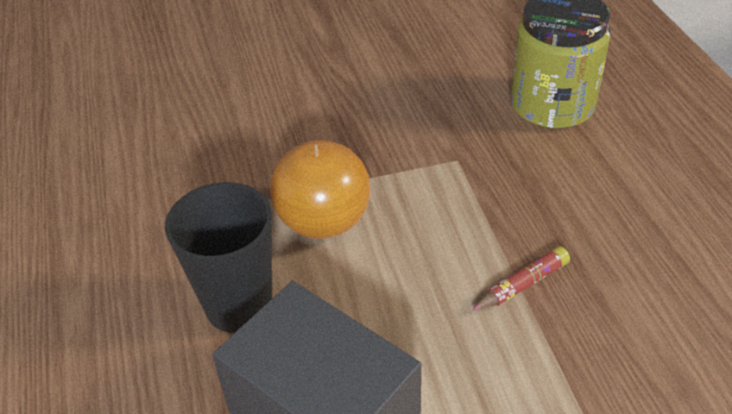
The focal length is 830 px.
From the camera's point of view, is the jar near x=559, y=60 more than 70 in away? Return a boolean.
false
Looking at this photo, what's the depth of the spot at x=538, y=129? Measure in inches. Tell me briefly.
Its depth is about 30.5 in.
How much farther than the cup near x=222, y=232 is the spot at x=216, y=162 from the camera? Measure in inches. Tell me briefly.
It's 5.3 in deeper.
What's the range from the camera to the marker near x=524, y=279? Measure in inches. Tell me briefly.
Around 24.9 in.
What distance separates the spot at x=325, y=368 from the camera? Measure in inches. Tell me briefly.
About 20.3 in from the camera.
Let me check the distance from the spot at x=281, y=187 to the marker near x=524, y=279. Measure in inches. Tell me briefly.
I get 7.8 in.
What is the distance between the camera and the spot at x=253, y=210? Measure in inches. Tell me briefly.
Looks like 23.7 in.
